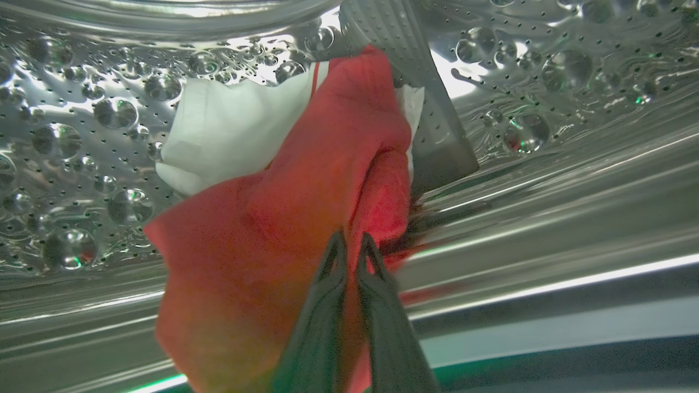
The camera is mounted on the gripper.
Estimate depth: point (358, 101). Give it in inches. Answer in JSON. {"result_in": 5.8}
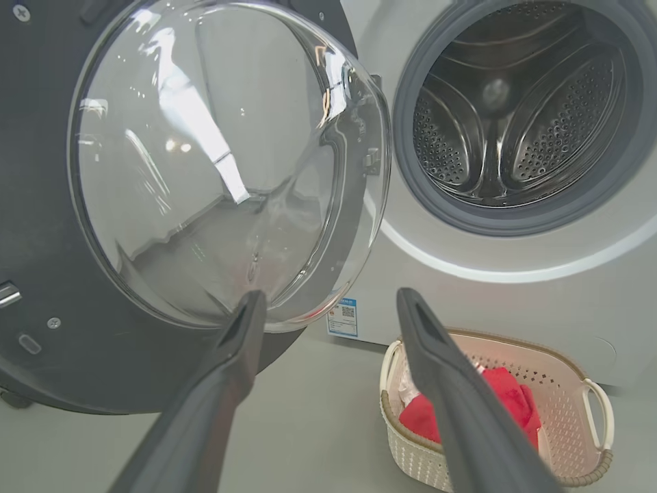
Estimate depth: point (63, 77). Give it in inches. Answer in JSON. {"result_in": 6.5}
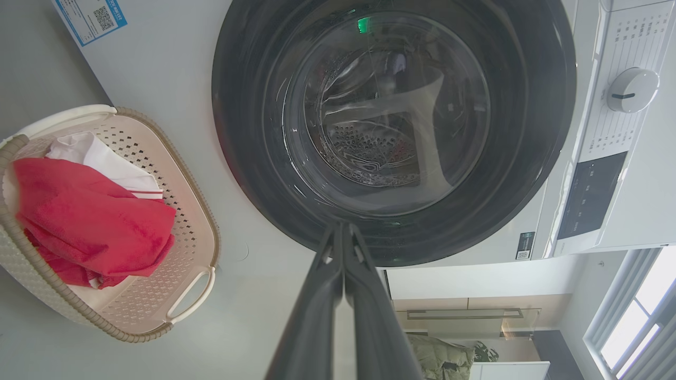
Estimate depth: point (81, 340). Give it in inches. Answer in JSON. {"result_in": 13.4}
